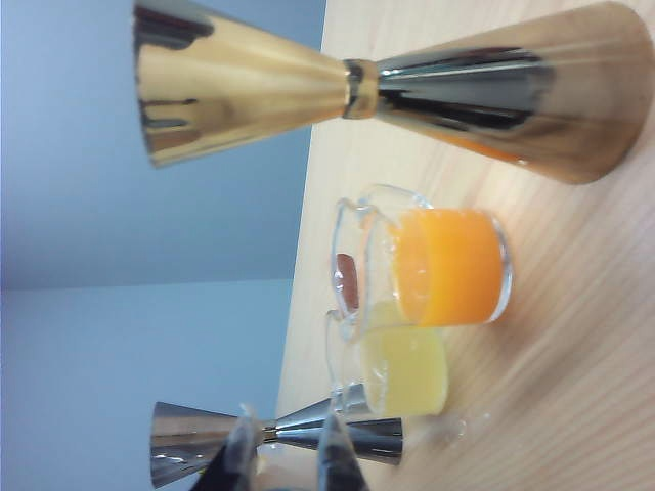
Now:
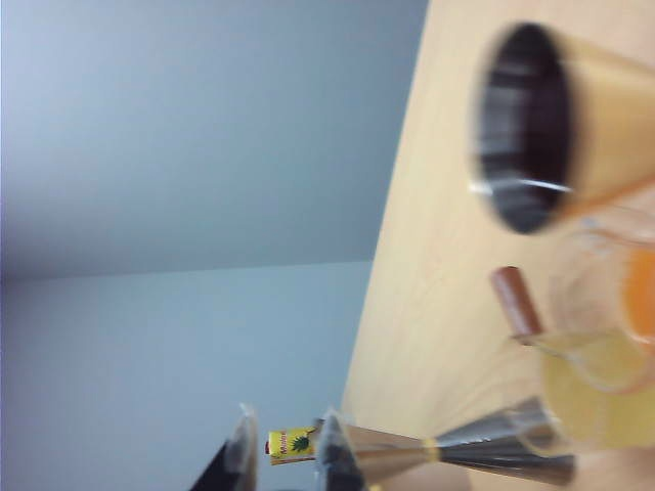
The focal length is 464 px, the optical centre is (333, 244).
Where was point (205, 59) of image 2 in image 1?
hidden
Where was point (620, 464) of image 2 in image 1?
[425, 436]
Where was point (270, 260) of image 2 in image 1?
[219, 271]
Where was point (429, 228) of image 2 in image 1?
[324, 229]
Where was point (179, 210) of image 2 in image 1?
[123, 217]
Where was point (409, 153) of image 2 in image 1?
[313, 158]
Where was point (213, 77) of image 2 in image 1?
hidden
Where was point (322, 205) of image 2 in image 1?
[272, 217]
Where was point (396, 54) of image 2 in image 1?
hidden
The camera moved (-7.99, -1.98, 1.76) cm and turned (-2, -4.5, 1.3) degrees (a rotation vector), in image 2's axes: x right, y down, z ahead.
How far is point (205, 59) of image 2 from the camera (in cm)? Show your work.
Match in image 1: hidden, so can't triangulate
Depth by eye ≈ 169.0 cm
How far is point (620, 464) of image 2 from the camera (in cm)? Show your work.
Match in image 1: (425, 436)
Lens distortion: small
Corrected for the turn = (425, 436) rotated by (2, 4.5, -1.3) degrees = (466, 418)
Disparity in x = 466 − 620 = -154 px
Pixels from centre = 466 − 333 = 133 px
Depth = (focal length × move right − pixels from centre × move ahead) / disparity = (464 × (-7.99) − 133 × 1.76) / (-154) = (-3707.36 − 234.08) / (-154) = -3941.44 / (-154) = 25.6 cm
